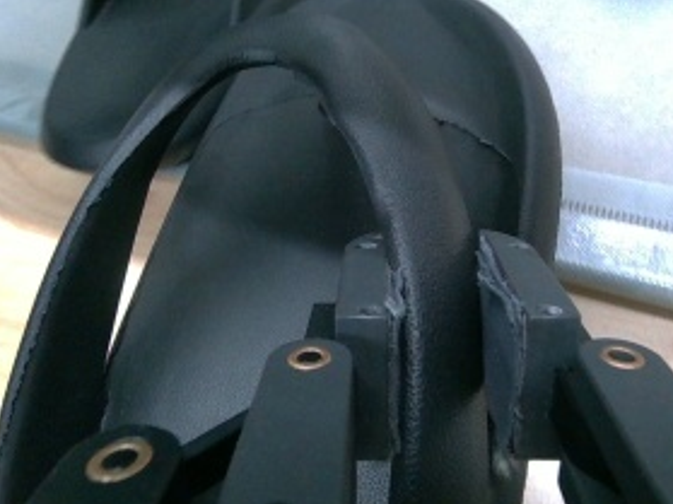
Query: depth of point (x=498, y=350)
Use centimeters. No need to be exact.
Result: Roughly 8 cm.
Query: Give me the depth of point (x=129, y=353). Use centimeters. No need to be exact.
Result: Roughly 17 cm.
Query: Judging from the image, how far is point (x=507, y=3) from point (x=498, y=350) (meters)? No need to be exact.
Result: Roughly 0.21 m.
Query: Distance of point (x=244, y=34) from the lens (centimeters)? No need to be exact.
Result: Roughly 12 cm.
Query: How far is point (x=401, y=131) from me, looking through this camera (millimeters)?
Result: Roughly 95 mm.
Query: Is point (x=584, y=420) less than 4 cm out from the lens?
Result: No.
